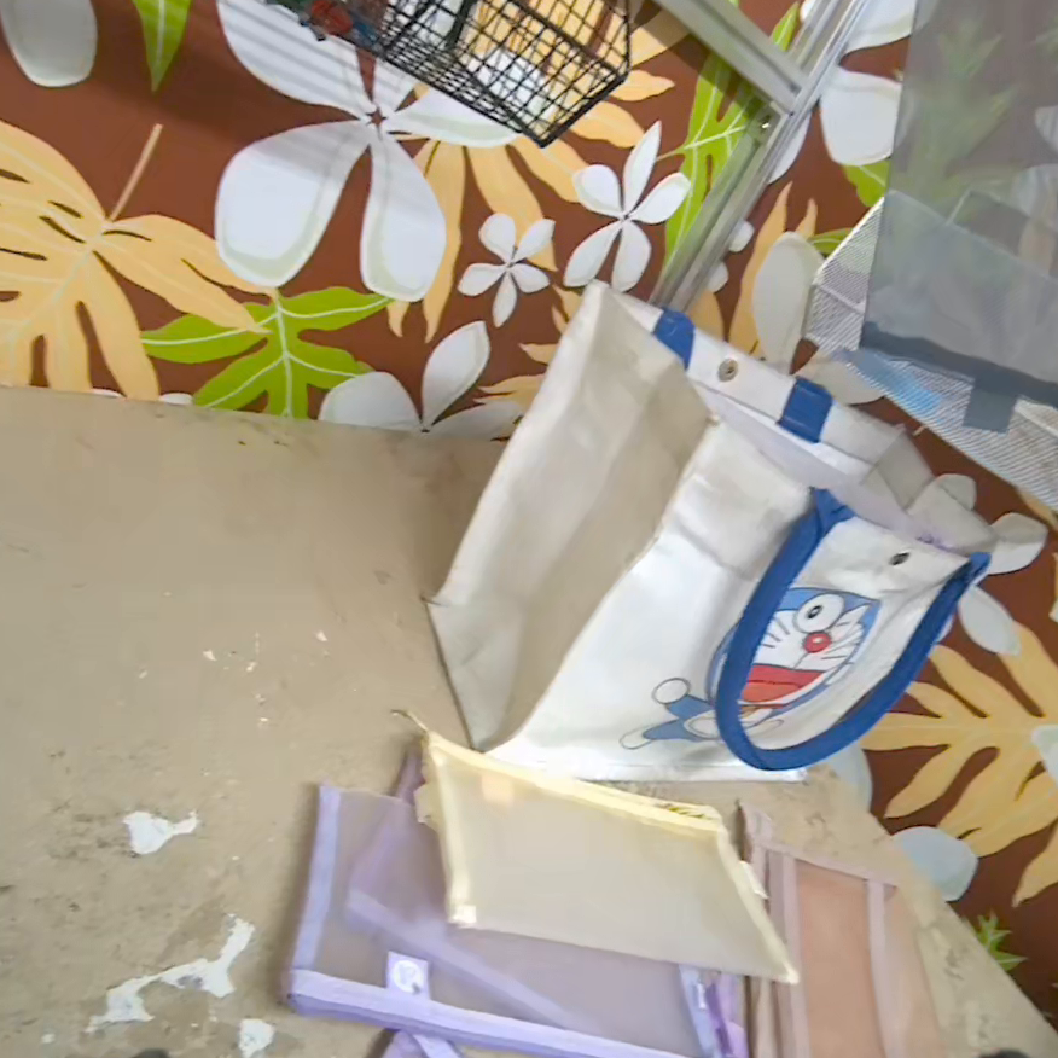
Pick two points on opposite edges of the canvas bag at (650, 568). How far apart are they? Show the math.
Real span ≈ 29.7 cm
Opposite edges: (488, 486), (898, 694)
Span in the image = √((898 - 488)² + (694 - 486)²) = 460 px
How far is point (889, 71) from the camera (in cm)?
71.1
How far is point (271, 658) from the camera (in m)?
0.464
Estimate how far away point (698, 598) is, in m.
0.448
